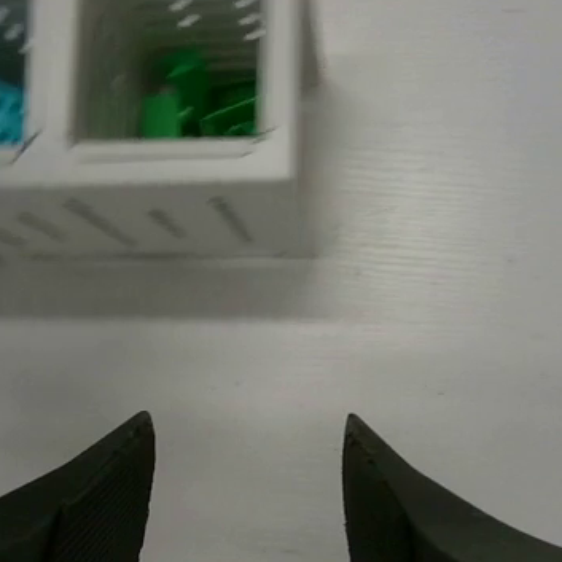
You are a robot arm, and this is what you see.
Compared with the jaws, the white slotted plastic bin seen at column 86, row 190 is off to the left.
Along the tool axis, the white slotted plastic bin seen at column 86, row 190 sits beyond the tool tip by 0.117 m.
